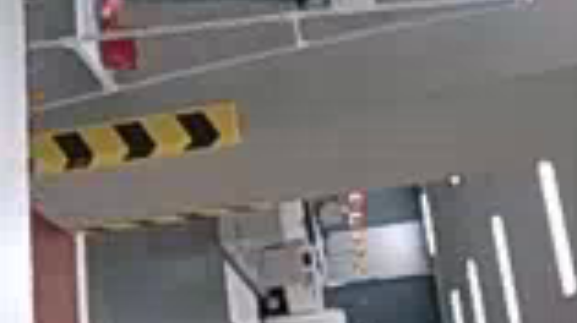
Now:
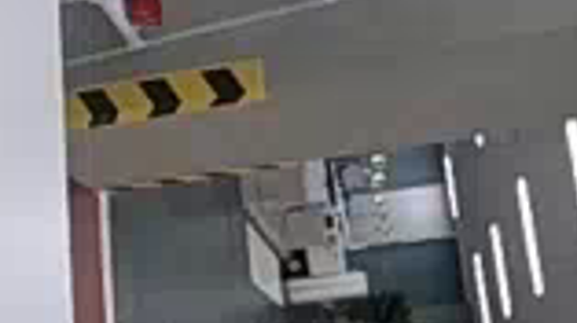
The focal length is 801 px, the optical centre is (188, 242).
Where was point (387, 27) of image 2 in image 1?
[359, 73]
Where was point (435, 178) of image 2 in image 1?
[412, 215]
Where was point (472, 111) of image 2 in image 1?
[446, 155]
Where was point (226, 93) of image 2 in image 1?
[200, 137]
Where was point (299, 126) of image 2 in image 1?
[274, 169]
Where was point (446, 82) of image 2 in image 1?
[418, 126]
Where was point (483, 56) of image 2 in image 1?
[453, 102]
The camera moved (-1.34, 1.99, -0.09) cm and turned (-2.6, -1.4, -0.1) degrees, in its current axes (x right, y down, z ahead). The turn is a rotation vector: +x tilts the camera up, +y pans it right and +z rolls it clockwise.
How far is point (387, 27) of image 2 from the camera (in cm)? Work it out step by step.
Match in image 1: (359, 73)
Lens distortion: small
Corrected for the turn = (359, 73) rotated by (2.6, 1.4, 0.1) degrees = (382, 34)
Disparity in y = 34 - 27 = 7 px, too small to triangulate
Depth by eye: about 217.0 cm
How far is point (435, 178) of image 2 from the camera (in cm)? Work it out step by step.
Match in image 1: (412, 215)
Lens distortion: small
Corrected for the turn = (412, 215) rotated by (2.6, 1.4, 0.1) degrees = (434, 179)
Disparity in x = 434 - 435 = -1 px, too small to triangulate
Depth by eye: about 1014.9 cm
